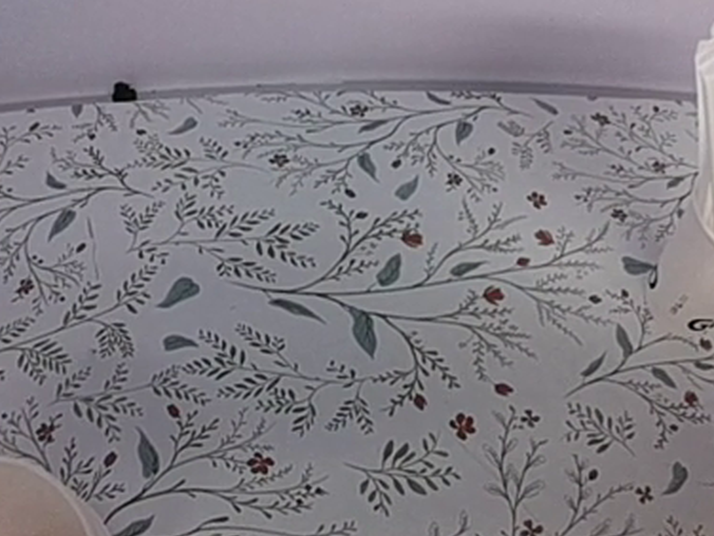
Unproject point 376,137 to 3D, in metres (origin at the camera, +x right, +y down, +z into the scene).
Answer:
(0.016, -0.110, 0.540)

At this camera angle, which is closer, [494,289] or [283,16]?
[494,289]

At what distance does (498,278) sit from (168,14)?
354 millimetres

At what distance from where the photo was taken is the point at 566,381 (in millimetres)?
418

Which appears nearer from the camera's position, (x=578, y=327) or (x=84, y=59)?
(x=578, y=327)

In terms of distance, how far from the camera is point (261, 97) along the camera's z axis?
1.836ft

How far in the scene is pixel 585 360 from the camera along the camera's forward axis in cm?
42.9

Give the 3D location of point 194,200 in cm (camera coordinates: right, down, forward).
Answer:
(-12.5, -5.1, 48.5)

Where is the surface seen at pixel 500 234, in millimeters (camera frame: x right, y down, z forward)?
(110, -26, 491)

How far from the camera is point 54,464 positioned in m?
0.357

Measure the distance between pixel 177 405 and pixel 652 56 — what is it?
0.572 m

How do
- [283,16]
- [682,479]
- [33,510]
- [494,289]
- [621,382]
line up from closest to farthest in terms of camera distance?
[33,510], [682,479], [621,382], [494,289], [283,16]

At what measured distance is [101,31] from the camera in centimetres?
51.6

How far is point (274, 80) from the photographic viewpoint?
0.594 meters

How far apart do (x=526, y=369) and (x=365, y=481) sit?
0.443 feet

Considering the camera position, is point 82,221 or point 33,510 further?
point 82,221

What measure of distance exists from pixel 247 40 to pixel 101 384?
0.326 m

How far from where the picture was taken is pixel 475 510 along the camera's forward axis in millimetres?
364

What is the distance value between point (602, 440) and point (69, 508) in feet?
1.060

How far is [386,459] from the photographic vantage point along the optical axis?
14.96 inches

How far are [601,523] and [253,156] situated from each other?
375 millimetres

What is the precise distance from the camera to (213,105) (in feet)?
1.803

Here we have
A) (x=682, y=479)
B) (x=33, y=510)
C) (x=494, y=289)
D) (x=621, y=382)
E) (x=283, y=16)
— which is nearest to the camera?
(x=33, y=510)
